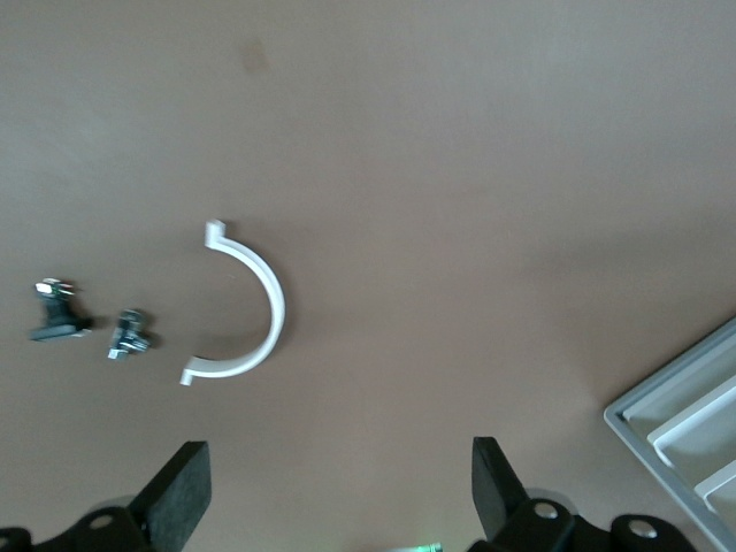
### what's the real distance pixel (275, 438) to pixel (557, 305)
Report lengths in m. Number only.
0.374

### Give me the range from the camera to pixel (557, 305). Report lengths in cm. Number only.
50.7

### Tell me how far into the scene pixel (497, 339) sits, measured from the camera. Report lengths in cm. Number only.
51.8

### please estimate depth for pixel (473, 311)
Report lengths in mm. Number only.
506

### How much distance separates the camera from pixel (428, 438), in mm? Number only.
559

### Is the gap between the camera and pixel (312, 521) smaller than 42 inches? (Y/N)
Y

